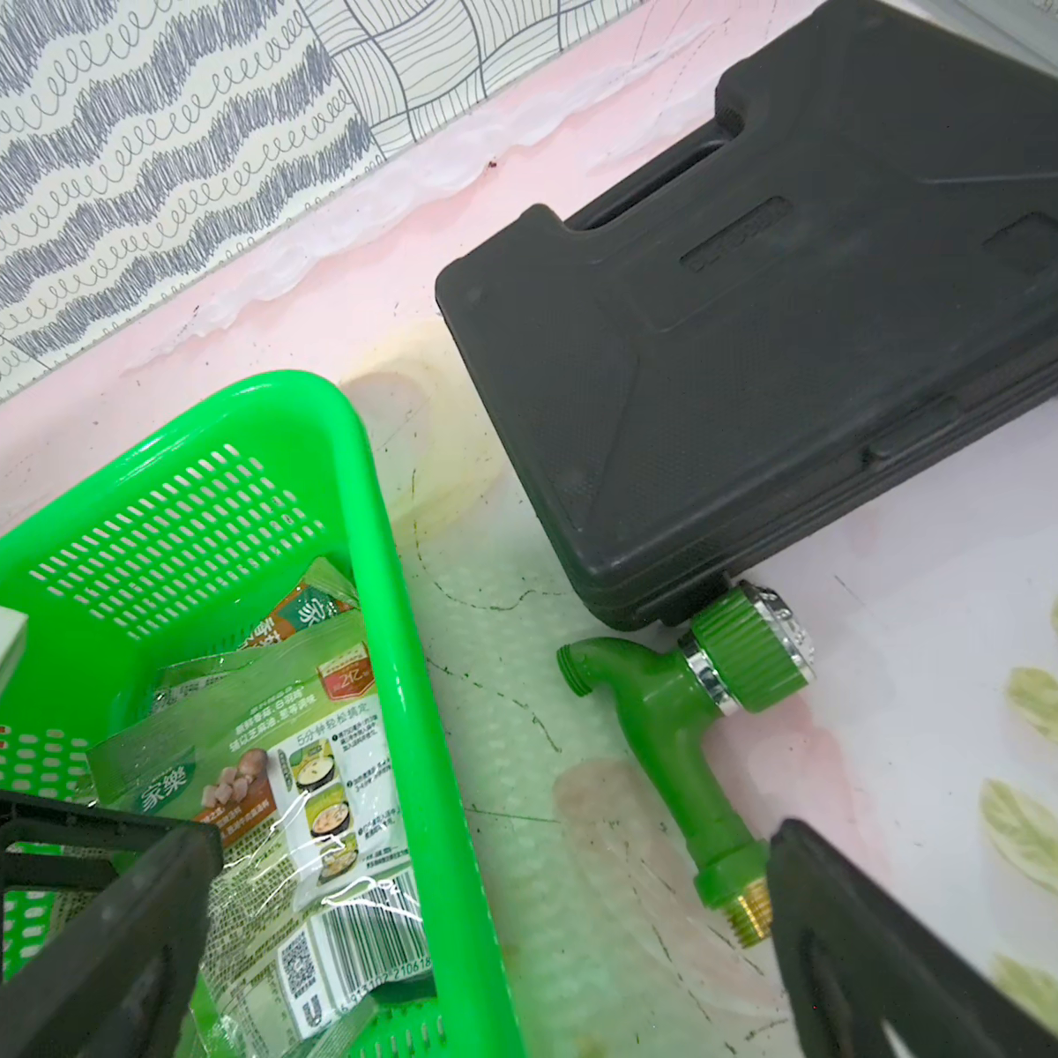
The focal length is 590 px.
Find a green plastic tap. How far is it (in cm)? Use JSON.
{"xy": [737, 663], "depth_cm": 19.7}
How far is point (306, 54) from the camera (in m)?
0.454
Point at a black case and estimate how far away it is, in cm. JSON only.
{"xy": [925, 240], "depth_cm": 20.0}
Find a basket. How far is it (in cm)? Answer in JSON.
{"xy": [144, 570], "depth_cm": 31.3}
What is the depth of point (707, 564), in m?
0.208
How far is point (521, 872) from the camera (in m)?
0.228
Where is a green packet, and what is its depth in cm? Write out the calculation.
Location: (261, 758)
Edge pixels: (219, 678), (357, 1013)
Size in pixels = √((357 - 219)² + (1013 - 678)²) = 362 px
Physical size ≈ 13.8 cm
Distance = focal length · physical size / size in pixels = 590 · 13.8 / 362 = 22.5 cm
